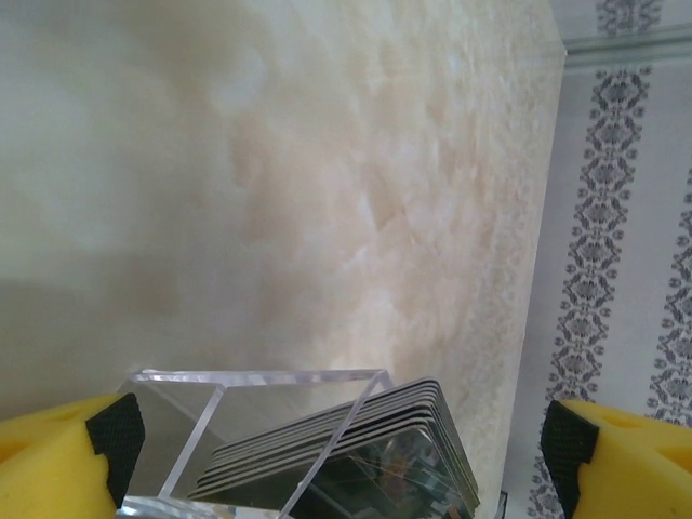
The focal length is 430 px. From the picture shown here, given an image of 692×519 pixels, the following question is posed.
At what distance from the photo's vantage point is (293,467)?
4.37 inches

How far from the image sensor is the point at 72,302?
9.7cm

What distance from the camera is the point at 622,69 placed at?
2.035ft

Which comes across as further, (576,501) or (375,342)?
(375,342)

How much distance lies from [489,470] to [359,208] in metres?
0.513

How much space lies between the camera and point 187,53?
112 millimetres

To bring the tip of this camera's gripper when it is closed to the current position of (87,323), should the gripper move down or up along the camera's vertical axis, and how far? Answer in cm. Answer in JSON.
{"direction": "up", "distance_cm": 2.0}

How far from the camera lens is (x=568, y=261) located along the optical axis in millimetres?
663

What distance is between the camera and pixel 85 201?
0.096 meters

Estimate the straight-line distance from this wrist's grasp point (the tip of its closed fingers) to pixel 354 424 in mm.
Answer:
24

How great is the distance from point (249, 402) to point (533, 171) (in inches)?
19.08

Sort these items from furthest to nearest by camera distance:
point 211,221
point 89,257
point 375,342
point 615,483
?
point 375,342
point 211,221
point 89,257
point 615,483

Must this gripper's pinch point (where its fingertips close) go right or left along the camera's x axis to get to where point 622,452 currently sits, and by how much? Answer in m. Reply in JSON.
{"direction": "right", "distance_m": 0.046}

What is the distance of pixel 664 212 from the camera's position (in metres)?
0.599

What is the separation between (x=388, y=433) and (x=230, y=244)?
0.073 m

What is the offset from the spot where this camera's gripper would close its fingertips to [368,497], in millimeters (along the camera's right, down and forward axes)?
(7, 29, 20)

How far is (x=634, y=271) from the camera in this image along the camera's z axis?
61.9 centimetres

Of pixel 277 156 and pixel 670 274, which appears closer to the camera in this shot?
pixel 277 156

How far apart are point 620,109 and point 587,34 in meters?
0.120

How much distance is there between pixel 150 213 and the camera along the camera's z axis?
0.360 feet

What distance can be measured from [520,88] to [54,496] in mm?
456

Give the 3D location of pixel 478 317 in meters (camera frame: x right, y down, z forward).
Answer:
(0.131, 0.051, 0.398)

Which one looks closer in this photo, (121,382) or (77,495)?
(77,495)

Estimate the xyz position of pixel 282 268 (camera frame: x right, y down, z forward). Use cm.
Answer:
(-2.1, 0.2, 15.7)

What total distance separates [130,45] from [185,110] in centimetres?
1.9

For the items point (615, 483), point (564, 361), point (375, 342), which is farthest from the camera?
point (564, 361)

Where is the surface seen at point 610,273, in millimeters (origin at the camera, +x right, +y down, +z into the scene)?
(409, 15, 634)
